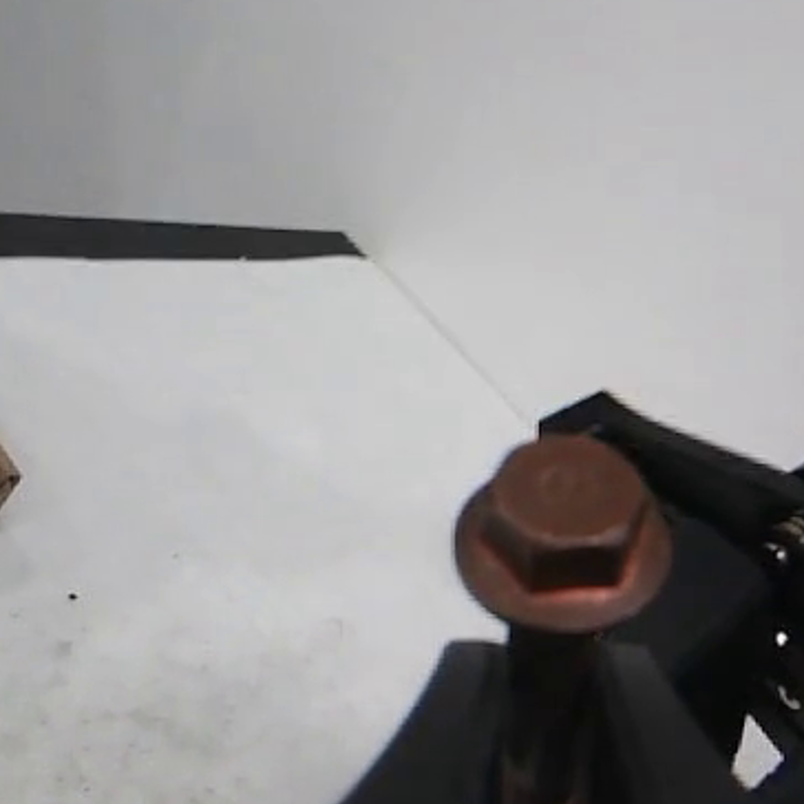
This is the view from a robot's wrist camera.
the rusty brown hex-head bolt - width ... 0.018 m
